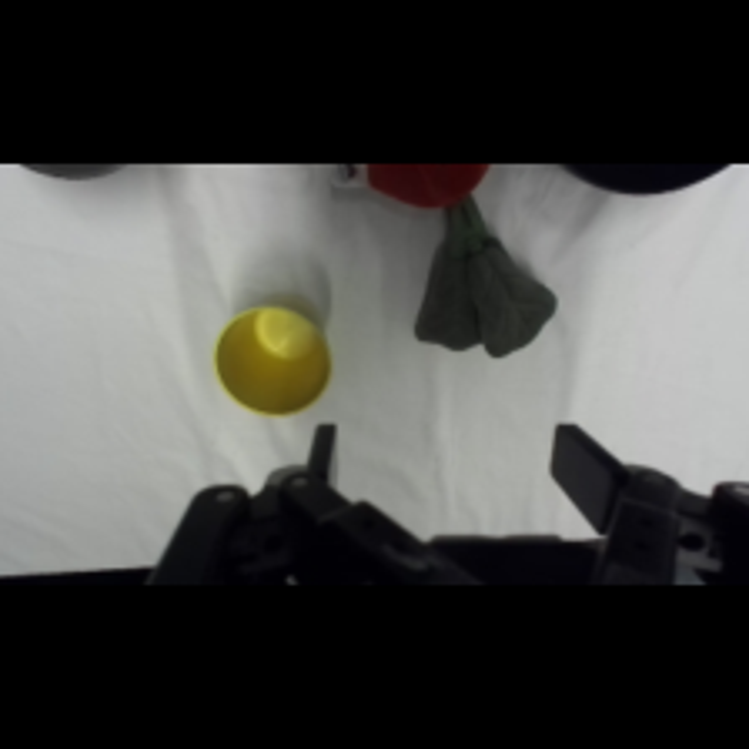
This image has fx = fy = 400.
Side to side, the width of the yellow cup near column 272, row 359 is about 87 millimeters.
